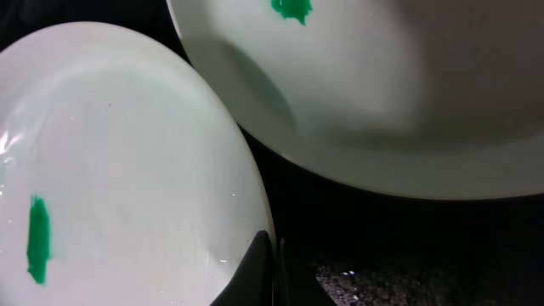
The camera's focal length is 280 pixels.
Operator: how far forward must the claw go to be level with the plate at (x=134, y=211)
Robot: About 34 mm.
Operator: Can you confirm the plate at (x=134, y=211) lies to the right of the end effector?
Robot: Nope.
